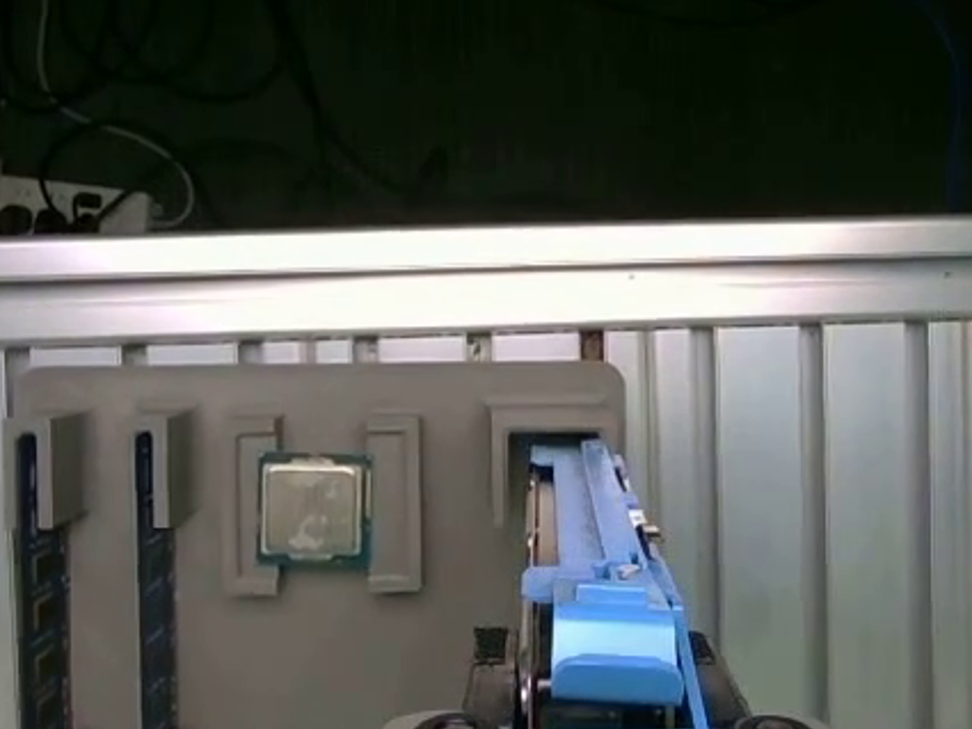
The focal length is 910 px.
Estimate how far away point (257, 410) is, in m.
0.305
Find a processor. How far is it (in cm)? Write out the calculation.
Position in the image: (314, 510)
Edge pixels: (259, 508), (369, 508)
Apparent size = 369 - 259 = 110 px
Actual size ≈ 3.6 cm
Distance = focal length * actual size / apparent size = 910 * 3.6 / 110 = 29.8 cm
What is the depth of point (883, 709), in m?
0.335
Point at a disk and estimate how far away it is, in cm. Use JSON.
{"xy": [593, 540], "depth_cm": 17.5}
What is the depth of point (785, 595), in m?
0.331
